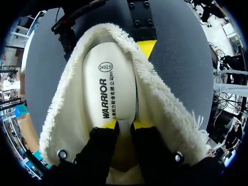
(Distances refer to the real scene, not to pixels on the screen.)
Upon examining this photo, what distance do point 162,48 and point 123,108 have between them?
102mm

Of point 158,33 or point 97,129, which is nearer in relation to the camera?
point 97,129

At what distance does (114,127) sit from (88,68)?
70mm

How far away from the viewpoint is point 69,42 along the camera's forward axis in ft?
0.250

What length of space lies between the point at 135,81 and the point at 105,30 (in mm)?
64

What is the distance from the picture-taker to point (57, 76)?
125 mm

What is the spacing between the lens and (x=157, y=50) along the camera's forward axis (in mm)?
103

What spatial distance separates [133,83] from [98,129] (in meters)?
0.059

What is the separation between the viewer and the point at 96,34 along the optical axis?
0.069 metres

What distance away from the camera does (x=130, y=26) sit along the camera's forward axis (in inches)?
4.02

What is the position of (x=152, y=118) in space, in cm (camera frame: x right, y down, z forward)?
(2.6, 2.6, 7.0)

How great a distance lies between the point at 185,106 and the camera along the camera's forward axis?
10.7 centimetres

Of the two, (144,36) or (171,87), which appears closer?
(144,36)

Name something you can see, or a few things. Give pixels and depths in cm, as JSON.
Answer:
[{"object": "insole", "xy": [111, 85], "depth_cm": 8.7}]

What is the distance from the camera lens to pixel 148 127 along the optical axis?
73 mm

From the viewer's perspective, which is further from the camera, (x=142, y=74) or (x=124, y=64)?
(x=124, y=64)

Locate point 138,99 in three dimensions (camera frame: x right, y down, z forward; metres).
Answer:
(0.015, 0.009, 0.084)

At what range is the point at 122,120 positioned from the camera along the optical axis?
0.091 metres
